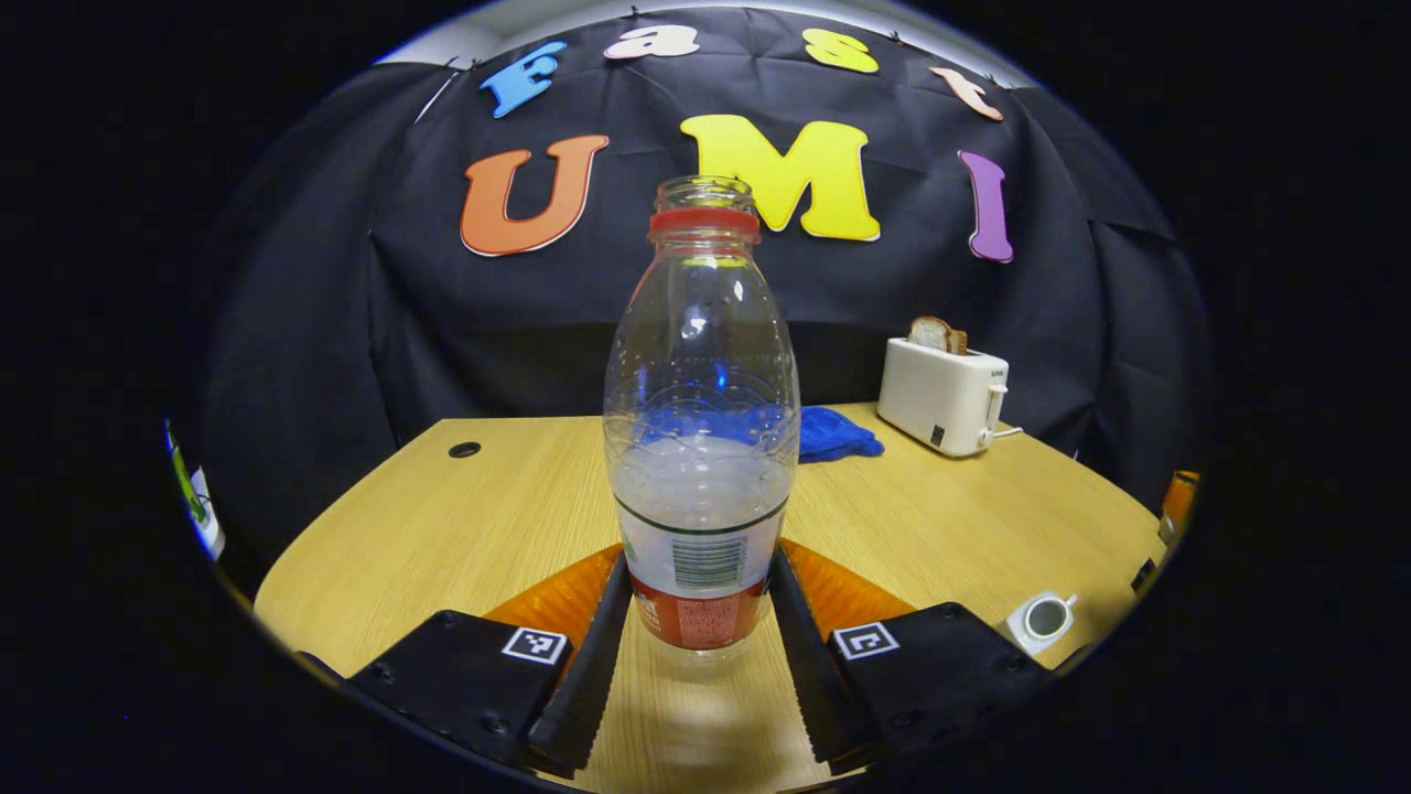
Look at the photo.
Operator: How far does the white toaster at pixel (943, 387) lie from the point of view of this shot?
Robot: 379 millimetres
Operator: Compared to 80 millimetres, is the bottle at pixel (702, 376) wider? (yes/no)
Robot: No
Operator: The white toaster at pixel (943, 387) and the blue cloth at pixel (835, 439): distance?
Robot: 168 millimetres
